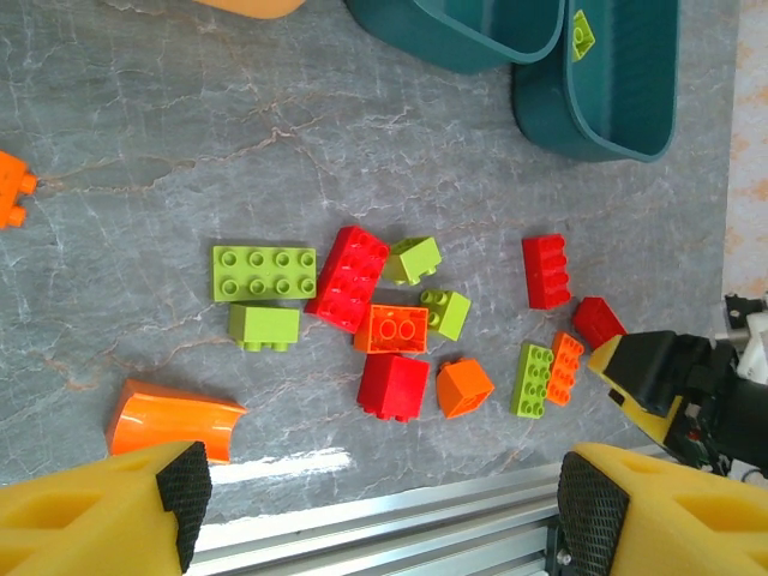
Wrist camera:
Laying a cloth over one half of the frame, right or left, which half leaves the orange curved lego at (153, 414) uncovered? Right.
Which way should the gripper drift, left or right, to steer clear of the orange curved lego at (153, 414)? Right.
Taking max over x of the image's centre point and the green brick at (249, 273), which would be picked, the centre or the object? The centre.
